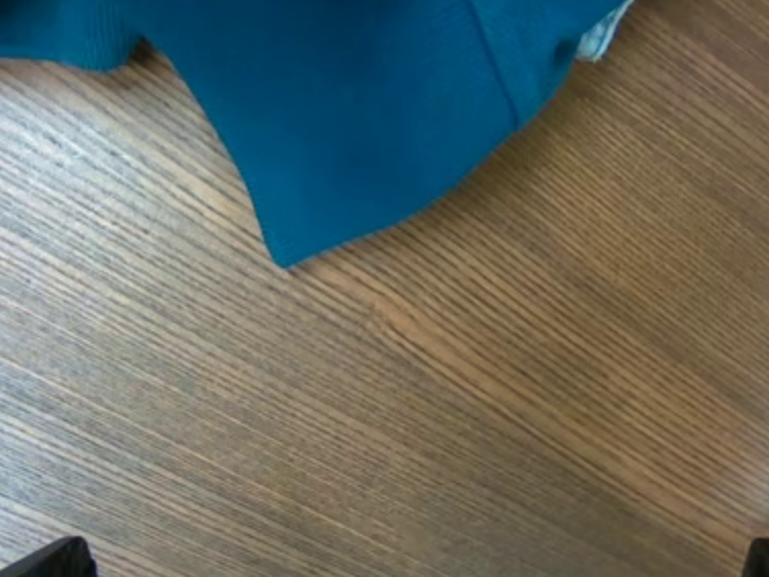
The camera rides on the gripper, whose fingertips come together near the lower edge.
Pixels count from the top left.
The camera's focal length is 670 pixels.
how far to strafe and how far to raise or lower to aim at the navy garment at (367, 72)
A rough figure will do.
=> left by 1 cm / up by 6 cm
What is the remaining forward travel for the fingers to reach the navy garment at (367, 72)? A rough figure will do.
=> 8 cm
